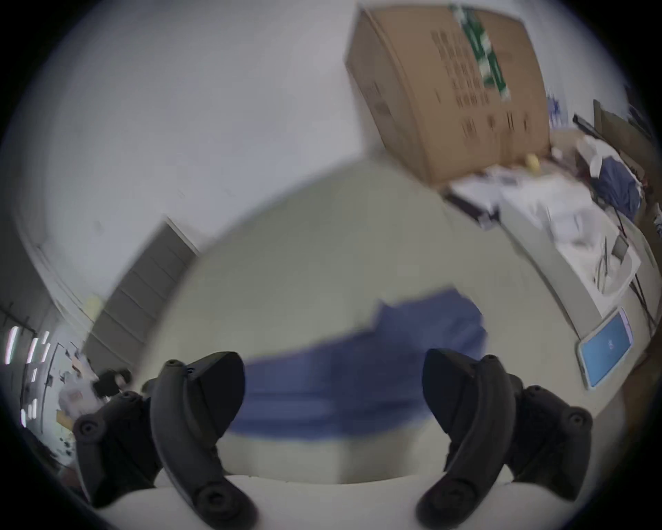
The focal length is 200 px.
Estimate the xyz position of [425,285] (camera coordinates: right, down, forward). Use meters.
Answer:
(0.164, 0.035, 0.313)

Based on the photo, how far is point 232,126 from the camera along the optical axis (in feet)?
2.62

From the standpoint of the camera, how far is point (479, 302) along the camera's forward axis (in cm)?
24.3

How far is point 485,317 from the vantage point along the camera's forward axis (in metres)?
0.22

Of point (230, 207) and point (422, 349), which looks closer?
point (422, 349)

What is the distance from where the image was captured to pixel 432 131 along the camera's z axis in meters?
0.36

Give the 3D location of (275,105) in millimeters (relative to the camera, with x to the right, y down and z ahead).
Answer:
(-279, -805, 746)

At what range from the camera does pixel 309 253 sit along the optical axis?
547 mm

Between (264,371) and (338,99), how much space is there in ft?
3.66

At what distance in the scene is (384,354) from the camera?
0.883 ft

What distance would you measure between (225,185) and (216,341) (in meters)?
0.96

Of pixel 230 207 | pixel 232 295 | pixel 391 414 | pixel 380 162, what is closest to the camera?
pixel 391 414

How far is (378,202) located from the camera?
0.56 m

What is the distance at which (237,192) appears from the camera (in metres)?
1.08

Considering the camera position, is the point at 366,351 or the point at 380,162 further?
the point at 380,162

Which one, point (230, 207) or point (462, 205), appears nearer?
point (462, 205)

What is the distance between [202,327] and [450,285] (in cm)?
75.4

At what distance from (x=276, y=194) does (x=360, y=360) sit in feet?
3.52

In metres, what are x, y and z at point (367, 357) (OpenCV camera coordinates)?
(0.057, 0.143, 0.279)

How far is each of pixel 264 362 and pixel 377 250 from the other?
34.3 centimetres

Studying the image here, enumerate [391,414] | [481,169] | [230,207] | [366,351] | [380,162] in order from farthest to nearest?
1. [230,207]
2. [380,162]
3. [481,169]
4. [366,351]
5. [391,414]

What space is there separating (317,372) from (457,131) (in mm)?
625

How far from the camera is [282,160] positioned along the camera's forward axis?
3.154 feet
